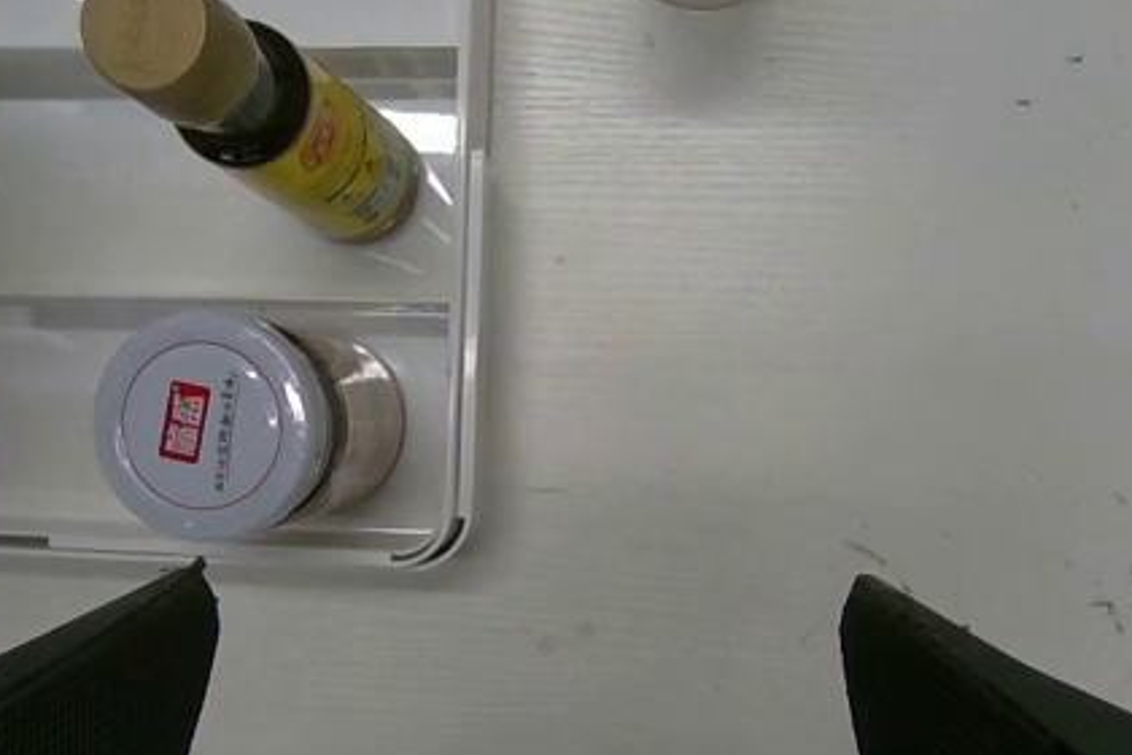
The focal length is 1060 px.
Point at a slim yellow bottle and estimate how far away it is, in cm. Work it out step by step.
Pixel: (260, 111)
Endpoints: (208, 161), (290, 40)
Size in the image = √((290 - 208)² + (161 - 40)²) = 146 px
True size ≈ 3.5 cm
Distance = focal length · true size / size in the image = 1060 · 3.5 / 146 = 25.4 cm
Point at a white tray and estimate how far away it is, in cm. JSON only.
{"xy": [74, 227], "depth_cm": 37.5}
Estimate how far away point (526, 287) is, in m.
0.37
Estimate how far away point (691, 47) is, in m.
0.36
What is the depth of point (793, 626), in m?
0.37
